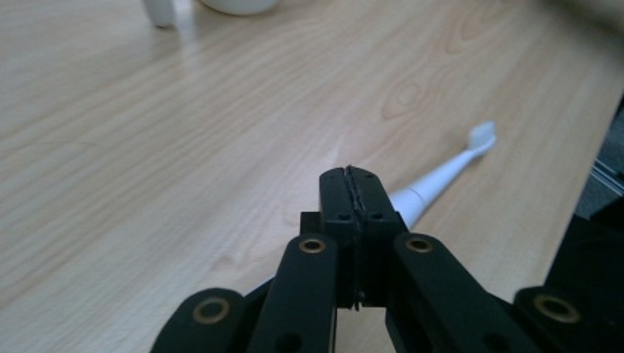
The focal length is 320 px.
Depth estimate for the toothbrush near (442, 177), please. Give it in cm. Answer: 20 cm or so.
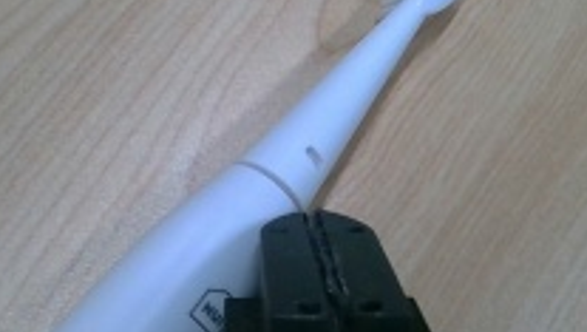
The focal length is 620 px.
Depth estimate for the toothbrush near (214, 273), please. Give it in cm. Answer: 9 cm or so.
